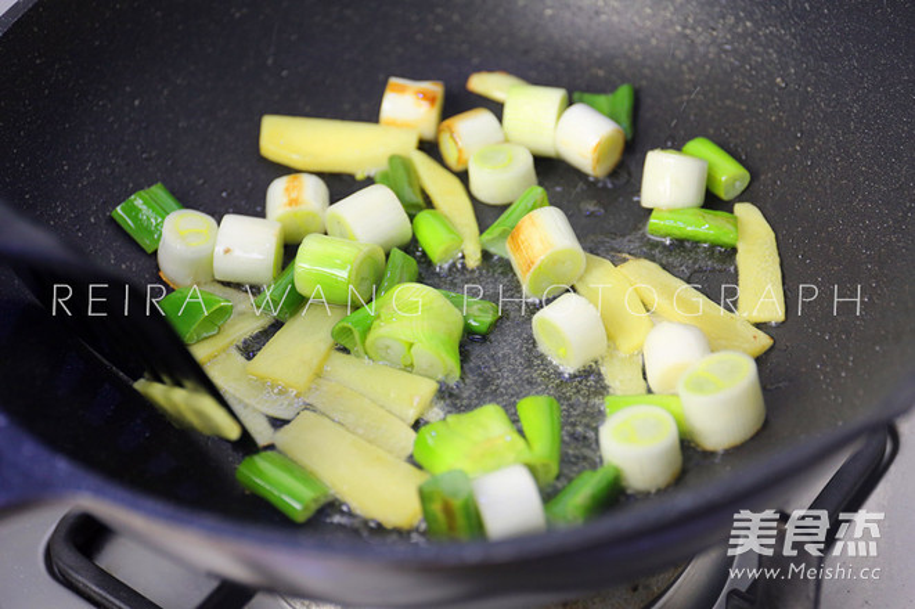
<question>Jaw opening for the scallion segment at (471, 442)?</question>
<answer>Looks like 0.6 inches.</answer>
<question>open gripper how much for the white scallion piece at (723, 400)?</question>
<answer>roughly 0.8 inches</answer>
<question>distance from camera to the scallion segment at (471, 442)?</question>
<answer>12.7 inches.</answer>
